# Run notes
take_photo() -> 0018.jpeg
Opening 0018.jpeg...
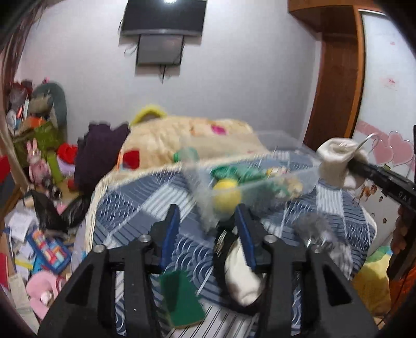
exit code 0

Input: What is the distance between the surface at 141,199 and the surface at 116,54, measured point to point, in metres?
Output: 1.449 metres.
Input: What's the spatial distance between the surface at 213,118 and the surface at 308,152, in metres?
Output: 1.430 metres.
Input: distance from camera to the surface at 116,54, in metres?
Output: 0.963 metres.
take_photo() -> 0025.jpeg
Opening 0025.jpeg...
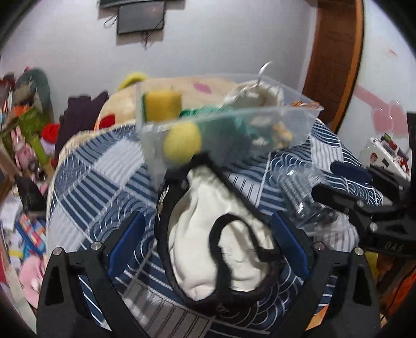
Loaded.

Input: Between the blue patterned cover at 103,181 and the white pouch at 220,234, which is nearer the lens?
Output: The white pouch.
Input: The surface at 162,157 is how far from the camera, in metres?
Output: 0.144 metres.
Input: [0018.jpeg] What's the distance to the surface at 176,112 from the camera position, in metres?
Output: 1.476 metres.
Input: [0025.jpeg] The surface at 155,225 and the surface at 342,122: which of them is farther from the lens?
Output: The surface at 342,122.
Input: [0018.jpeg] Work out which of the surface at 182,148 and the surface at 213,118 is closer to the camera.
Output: The surface at 182,148.
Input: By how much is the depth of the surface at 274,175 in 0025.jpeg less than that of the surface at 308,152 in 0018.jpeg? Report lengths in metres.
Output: 0.110 metres.
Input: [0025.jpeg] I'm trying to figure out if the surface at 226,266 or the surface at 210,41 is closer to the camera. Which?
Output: The surface at 226,266.
